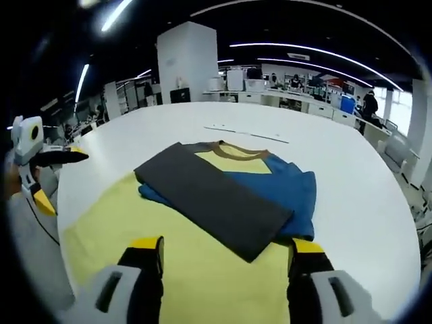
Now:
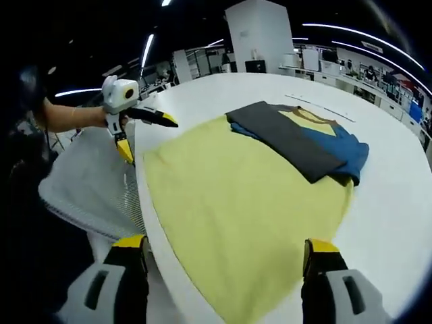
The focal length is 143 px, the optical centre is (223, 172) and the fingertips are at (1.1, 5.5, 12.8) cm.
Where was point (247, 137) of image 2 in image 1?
[159, 205]
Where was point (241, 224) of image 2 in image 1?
out of view
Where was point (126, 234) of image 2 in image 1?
out of view
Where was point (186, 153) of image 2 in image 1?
[98, 235]
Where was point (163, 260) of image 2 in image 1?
out of view
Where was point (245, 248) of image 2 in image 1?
out of view
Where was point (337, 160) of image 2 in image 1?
[280, 212]
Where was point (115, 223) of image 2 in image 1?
out of view
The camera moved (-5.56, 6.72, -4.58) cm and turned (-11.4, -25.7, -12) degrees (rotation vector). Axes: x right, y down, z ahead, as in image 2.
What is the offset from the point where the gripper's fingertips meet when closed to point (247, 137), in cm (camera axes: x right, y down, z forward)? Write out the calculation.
Same point in image 1: (159, 205)
Lens distortion: too large to triangulate
Depth by eye ≈ 28.1 cm
Right of the camera ≈ 4.9 cm
Down from the camera ≈ -7.2 cm
From the fingertips = (right, down, depth) - fingertips = (4.9, -7.2, 28.1) - (1.1, 5.5, 12.8) = (3.8, -12.7, 15.3) cm
Between the fingers? no
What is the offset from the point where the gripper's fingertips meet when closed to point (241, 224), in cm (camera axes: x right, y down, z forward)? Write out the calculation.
Same point in image 1: out of view, so can't triangulate
Depth by eye ≈ 15.6 cm
Right of the camera ≈ 2.1 cm
Down from the camera ≈ 5.9 cm
From the fingertips = (right, down, depth) - fingertips = (2.1, 5.9, 15.6) - (1.1, 5.5, 12.8) = (1.0, 0.4, 2.8) cm
Between the fingers? no
